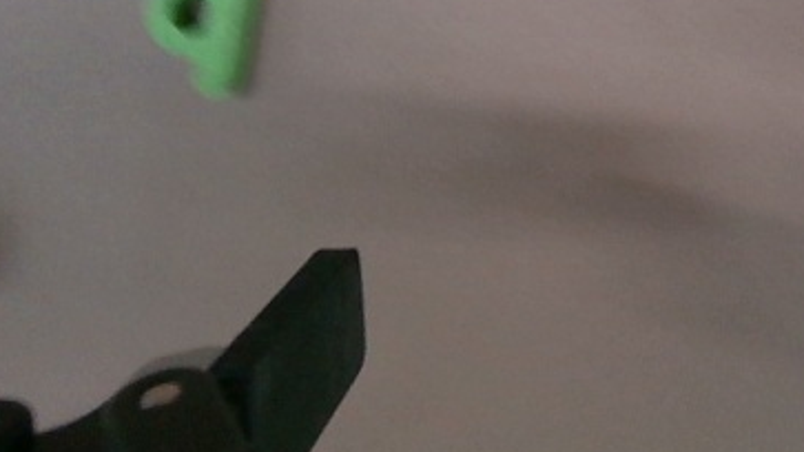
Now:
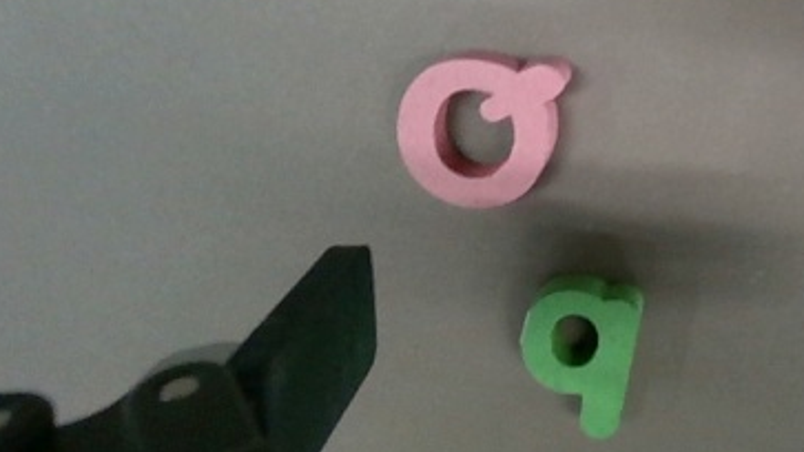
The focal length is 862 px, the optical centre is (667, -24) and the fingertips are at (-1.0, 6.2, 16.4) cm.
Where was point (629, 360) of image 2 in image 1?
[238, 36]
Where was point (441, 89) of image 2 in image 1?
out of view
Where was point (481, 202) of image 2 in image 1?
out of view
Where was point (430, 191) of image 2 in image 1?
out of view
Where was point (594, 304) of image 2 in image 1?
out of view
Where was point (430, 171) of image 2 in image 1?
out of view
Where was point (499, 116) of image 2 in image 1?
out of view
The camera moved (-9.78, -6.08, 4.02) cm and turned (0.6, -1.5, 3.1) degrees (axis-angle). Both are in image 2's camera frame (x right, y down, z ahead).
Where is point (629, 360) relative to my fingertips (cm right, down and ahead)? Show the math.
Same point in image 1: (238, 36)
Lens distortion: small
With the camera's turn undone = (238, 36) rotated by (-0.6, 1.5, -3.1) degrees = (269, 67)
Parallax in x = 269 - 629 = -360 px
Pixels from centre = 269 - 667 = -398 px
Depth = (focal length × move right - pixels from centre × move ahead) / parallax = (862 × (-9.78) - (-398) × 4.02) / (-360) = (-8430.36 - (-1599.96)) / (-360) = -6830.4 / (-360) = 19.0 cm
Right of the camera = (x - centre x) × depth / focal length = (629 - 667) × 19.0 / 862 = -0.8 cm
Down from the camera = (y - centre y) × depth / focal length = (360 - (-24)) × 19.0 / 862 = 8.5 cm
Offset = (right, down, depth) - fingertips = (-0.8, 8.5, 19.0) - (-1.0, 6.2, 16.4) = (0.2, 2.3, 2.6) cm
Between the fingers? no
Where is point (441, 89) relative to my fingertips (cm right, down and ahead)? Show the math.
Same point in image 1: out of view, so can't triangulate
Estimated depth ≈ 17.9 cm
Right of the camera = (x - centre x) × depth / focal length = (441 - 667) × 17.9 / 862 = -4.7 cm
Down from the camera = (y - centre y) × depth / focal length = (89 - (-24)) × 17.9 / 862 = 2.3 cm
Offset = (right, down, depth) - fingertips = (-4.7, 2.3, 17.9) - (-1.0, 6.2, 16.4) = (-3.7, -3.9, 1.5) cm
Between the fingers? no
